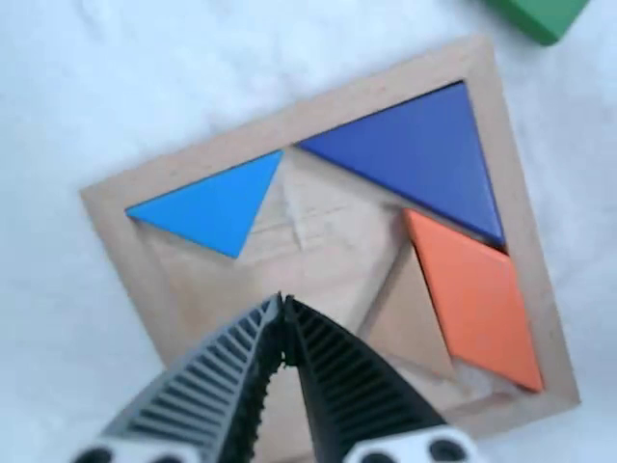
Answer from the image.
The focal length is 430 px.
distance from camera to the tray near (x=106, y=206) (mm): 125
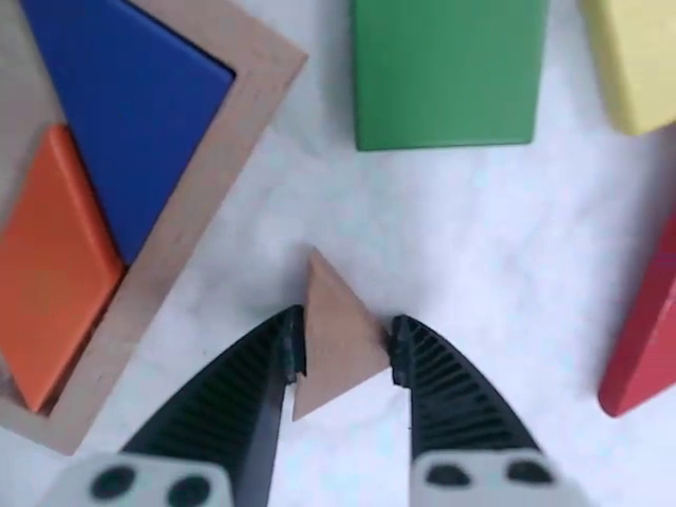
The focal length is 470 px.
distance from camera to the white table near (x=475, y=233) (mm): 110
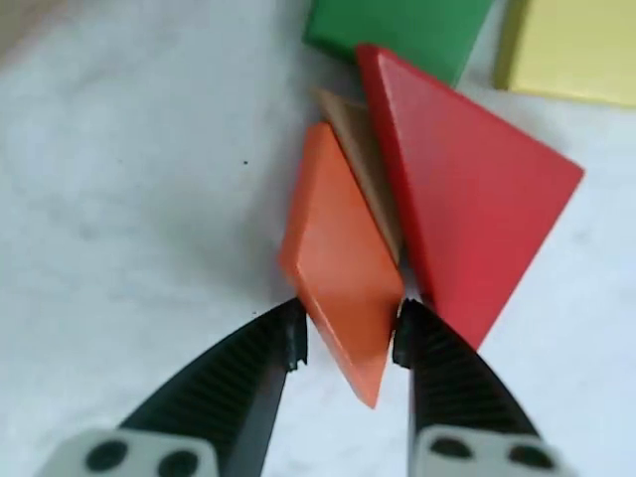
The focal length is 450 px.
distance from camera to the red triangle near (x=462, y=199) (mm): 106
